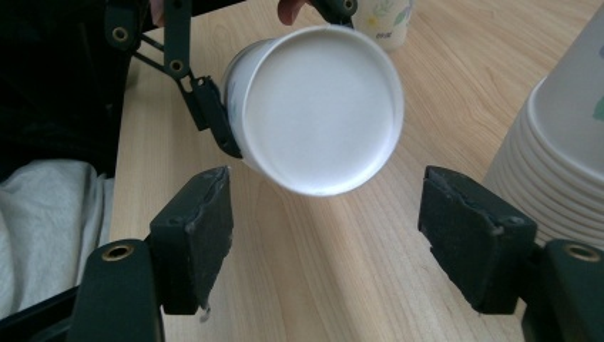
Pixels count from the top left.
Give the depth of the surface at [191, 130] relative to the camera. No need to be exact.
30 cm
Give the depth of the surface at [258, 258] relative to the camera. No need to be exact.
21 cm
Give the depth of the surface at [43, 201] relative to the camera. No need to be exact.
25 cm
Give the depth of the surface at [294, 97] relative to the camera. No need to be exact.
11 cm
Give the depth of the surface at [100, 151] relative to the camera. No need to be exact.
33 cm
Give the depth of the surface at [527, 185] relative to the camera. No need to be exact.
13 cm
